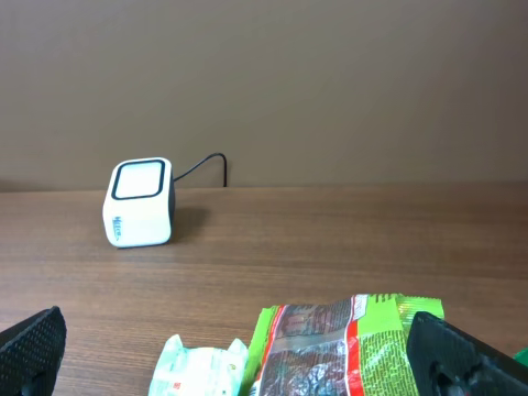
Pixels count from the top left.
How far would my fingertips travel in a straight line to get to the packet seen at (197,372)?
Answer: 7.7 in.
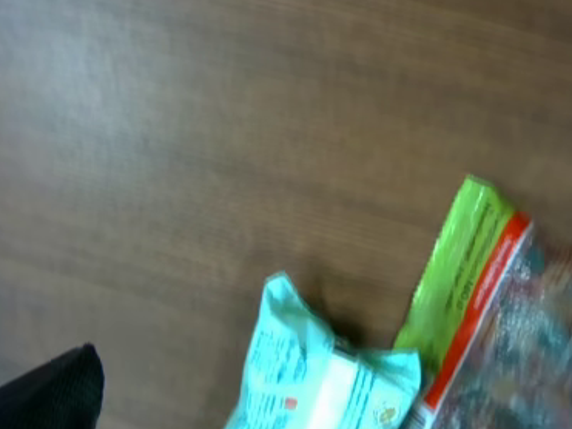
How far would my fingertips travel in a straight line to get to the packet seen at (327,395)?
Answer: 4.8 in.
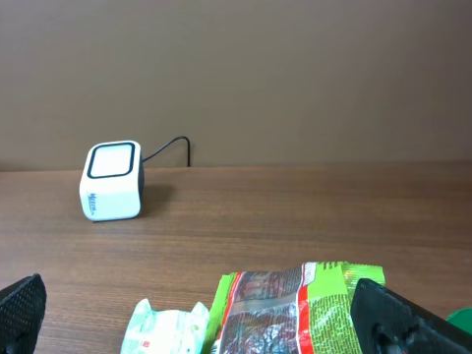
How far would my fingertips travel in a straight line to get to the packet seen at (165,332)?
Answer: 7.7 in.
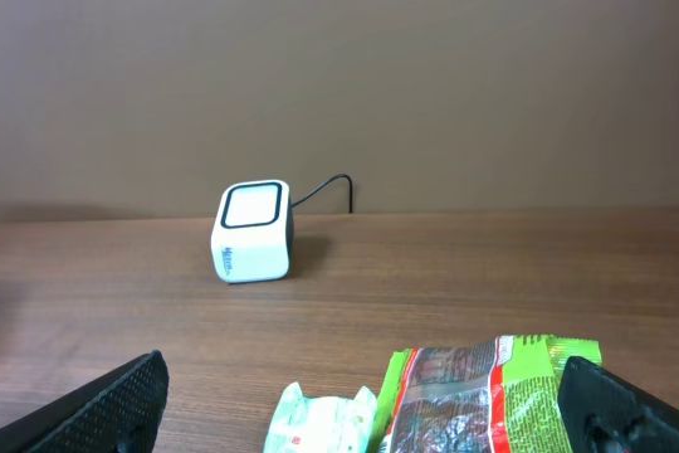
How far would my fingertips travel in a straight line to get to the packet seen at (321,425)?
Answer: 7.7 in.
